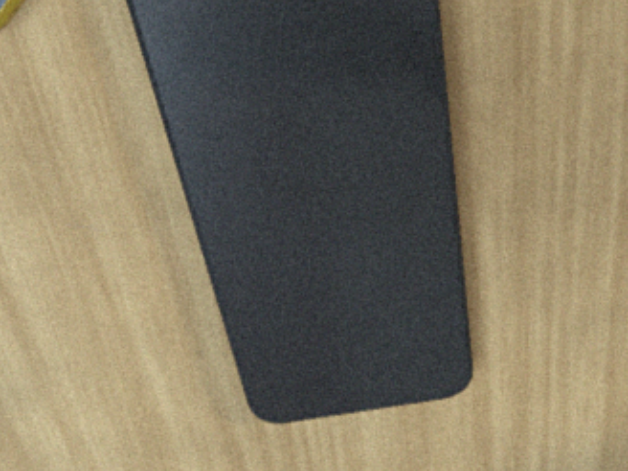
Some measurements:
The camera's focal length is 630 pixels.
Prompt: Distance to pixel (525, 177) exceeds distance to pixel (255, 60) by how much in centimeters? Reply in plain English.
Response: 2.7 cm, approximately.

Prompt: Distance of the phone at (314, 144) from the lens in centimeters? Reply in plain English.
Response: Somewhere near 16.1 cm.

Prompt: Say the depth of pixel (579, 175). (Unit: centimeters) Reply in plain English.
Response: It's about 17.7 cm away.

